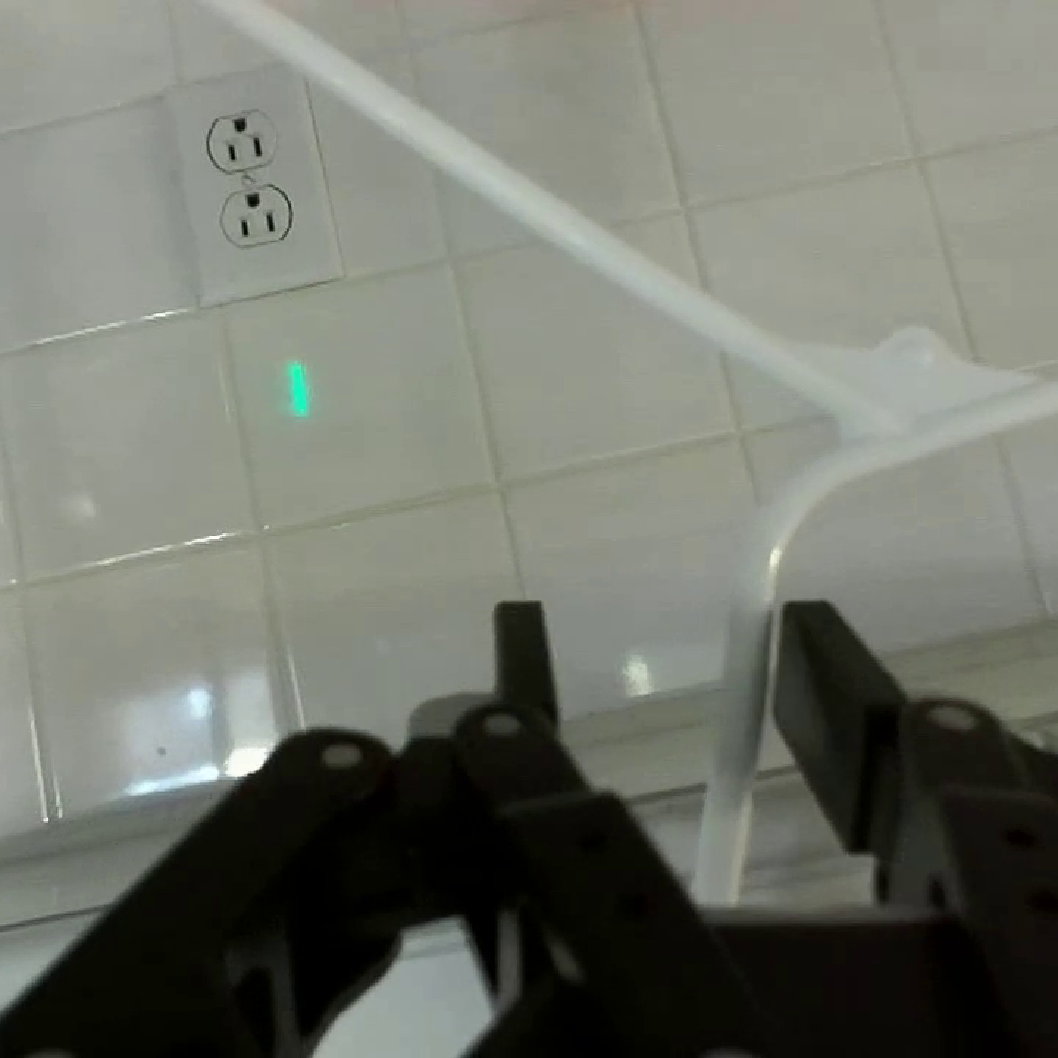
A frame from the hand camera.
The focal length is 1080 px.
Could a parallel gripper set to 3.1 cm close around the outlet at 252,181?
no
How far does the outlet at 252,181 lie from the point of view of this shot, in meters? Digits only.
0.553
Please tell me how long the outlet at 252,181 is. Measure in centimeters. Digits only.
11.9
